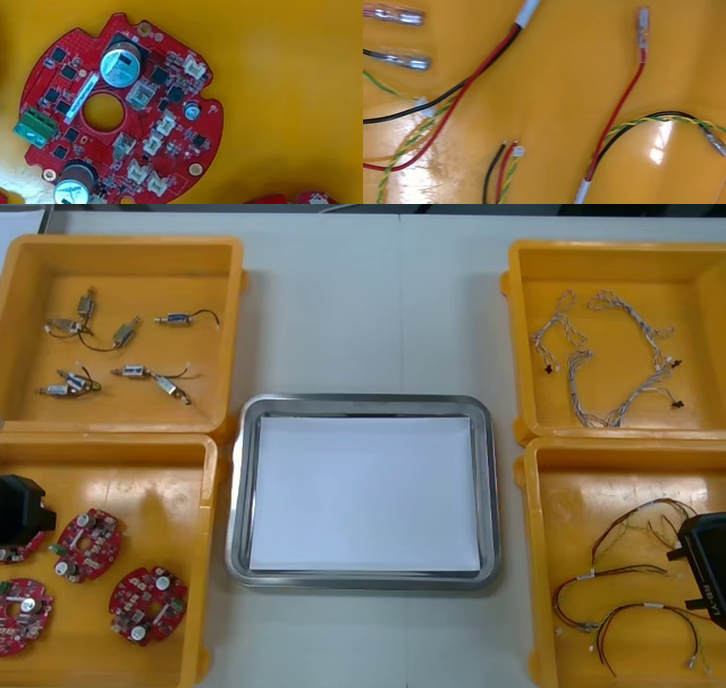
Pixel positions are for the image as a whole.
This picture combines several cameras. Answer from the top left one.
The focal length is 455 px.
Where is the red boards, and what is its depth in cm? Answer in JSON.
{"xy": [121, 112], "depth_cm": 20.9}
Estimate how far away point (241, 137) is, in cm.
22.1
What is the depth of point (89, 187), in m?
0.199
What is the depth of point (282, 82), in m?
0.211
